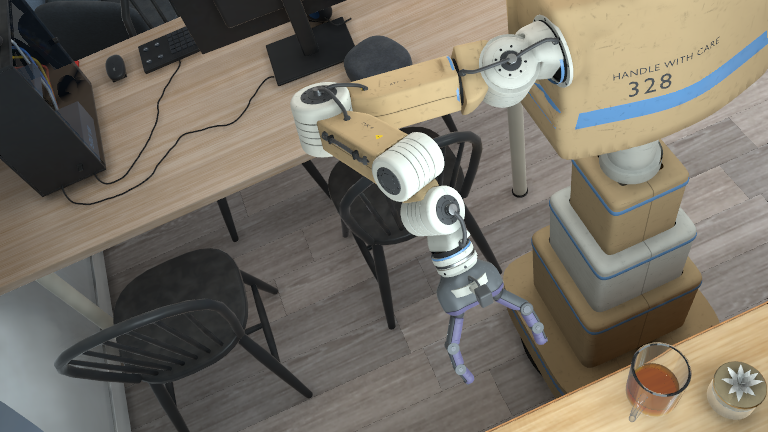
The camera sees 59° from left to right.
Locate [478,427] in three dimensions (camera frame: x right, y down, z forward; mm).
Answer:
(294, 658, 2107)

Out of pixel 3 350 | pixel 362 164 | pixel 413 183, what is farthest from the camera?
pixel 3 350

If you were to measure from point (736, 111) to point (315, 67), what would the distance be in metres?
1.608

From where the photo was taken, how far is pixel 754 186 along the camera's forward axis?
2.357 m

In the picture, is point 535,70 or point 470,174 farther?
point 470,174

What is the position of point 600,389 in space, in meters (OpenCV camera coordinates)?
(0.410, 0.329, 1.283)

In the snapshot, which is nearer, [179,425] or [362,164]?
[362,164]

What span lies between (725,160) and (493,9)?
1.074 m

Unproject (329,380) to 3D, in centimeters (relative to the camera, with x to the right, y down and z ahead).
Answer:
(-18.4, 55.5, 228.8)

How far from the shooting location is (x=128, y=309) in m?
2.053

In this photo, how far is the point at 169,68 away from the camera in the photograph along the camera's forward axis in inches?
85.63

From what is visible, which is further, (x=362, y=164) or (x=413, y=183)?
(x=362, y=164)

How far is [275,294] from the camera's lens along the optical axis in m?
2.511

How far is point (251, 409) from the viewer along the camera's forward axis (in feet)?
7.507

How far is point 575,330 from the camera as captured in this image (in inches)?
72.46

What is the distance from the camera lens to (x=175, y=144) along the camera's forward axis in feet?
6.496

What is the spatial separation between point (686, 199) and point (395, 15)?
1.206 metres

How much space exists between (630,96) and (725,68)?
176mm

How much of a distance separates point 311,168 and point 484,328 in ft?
2.861

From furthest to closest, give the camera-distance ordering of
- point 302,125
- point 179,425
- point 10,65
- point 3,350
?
1. point 179,425
2. point 3,350
3. point 10,65
4. point 302,125

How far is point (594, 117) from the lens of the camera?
113.8 cm

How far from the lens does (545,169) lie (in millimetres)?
2568

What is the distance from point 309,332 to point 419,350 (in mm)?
403
